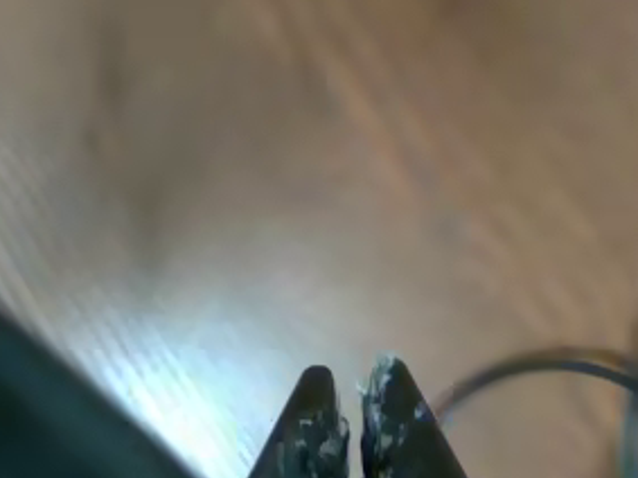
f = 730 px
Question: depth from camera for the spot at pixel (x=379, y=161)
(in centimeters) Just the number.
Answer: 32.6

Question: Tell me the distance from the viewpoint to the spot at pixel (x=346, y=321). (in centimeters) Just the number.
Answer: 32.5

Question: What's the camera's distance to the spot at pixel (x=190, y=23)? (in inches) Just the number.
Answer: 13.3

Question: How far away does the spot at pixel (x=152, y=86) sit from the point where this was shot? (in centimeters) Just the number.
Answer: 34.0

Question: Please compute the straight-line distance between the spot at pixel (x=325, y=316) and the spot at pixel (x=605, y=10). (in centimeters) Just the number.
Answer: 18.6

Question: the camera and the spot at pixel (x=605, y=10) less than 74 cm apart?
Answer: yes

